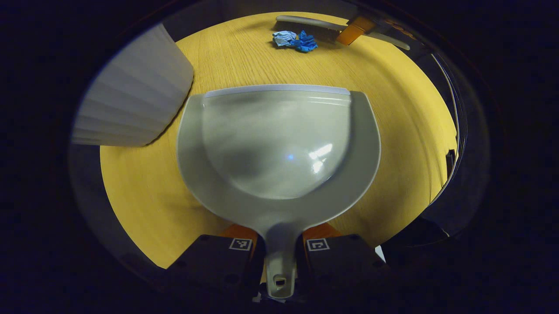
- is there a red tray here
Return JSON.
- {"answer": false}
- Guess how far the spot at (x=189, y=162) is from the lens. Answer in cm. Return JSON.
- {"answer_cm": 11.0}
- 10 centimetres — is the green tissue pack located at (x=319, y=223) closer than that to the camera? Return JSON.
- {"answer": null}
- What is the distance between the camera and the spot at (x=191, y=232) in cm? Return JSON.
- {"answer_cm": 14.0}
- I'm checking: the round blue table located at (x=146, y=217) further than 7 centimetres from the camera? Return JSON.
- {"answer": null}
